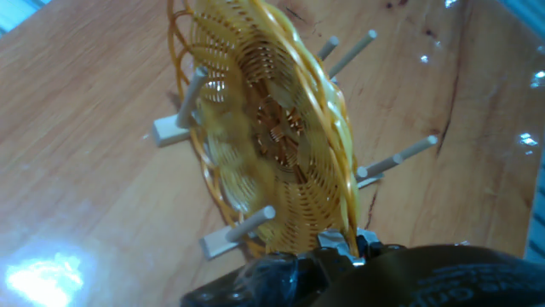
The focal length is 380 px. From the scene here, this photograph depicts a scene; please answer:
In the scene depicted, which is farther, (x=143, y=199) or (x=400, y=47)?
(x=400, y=47)

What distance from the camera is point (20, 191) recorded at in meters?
0.299

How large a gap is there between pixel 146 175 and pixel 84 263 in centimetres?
8.5

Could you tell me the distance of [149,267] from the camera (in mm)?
317

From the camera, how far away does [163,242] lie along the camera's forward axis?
12.93 inches

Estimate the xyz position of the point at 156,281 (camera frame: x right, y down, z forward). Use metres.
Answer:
(-0.099, 0.102, 0.315)

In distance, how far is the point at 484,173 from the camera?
51.2 cm

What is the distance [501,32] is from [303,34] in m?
0.387

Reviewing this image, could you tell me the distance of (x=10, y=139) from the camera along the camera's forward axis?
1.012 feet

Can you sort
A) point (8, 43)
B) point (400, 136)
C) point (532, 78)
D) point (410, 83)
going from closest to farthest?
point (8, 43), point (400, 136), point (410, 83), point (532, 78)

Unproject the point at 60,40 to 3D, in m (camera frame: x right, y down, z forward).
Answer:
(-0.198, -0.105, 0.352)

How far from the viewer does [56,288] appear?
0.287m

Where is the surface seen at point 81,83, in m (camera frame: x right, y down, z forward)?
(-0.176, -0.064, 0.346)

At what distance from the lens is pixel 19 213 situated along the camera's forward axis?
0.294m

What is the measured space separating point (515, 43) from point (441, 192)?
0.358 meters

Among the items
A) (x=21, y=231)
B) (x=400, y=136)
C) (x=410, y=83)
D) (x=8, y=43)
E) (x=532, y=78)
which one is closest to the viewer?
(x=21, y=231)

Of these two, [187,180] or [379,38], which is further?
[379,38]

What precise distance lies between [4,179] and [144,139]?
109mm

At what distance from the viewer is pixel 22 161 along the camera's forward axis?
30.7 cm

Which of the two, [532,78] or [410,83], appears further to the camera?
[532,78]

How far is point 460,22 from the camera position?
605 millimetres

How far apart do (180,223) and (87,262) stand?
76 mm

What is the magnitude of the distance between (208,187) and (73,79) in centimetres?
15.2
